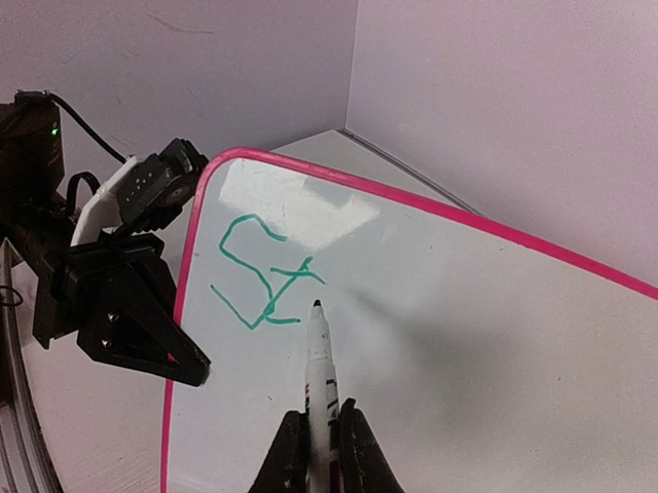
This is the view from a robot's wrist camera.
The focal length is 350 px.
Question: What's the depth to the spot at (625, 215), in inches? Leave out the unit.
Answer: 15.1

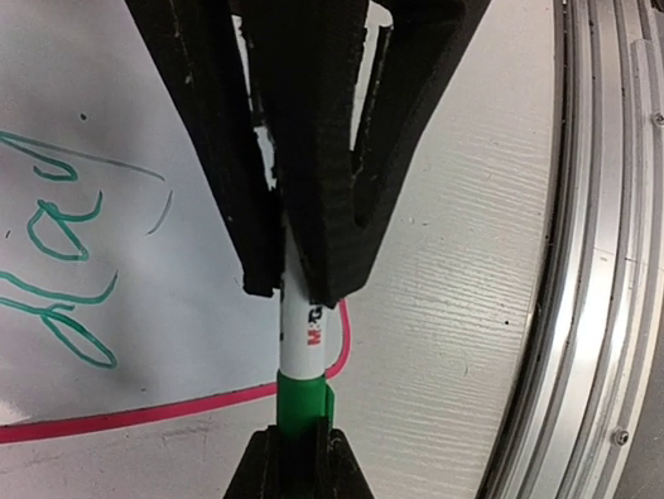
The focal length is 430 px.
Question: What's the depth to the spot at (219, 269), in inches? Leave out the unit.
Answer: 7.0

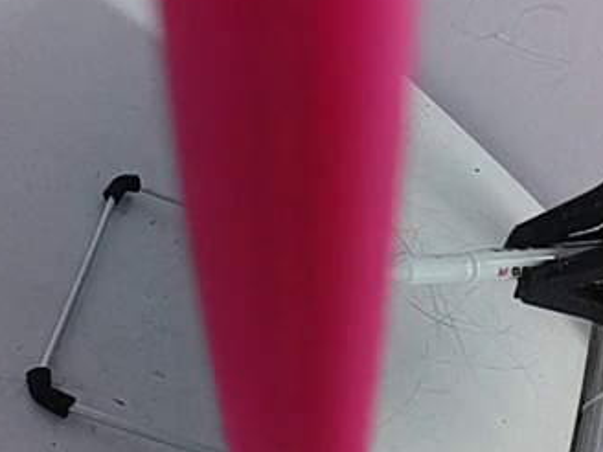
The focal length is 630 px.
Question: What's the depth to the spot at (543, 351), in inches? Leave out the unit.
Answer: 19.8

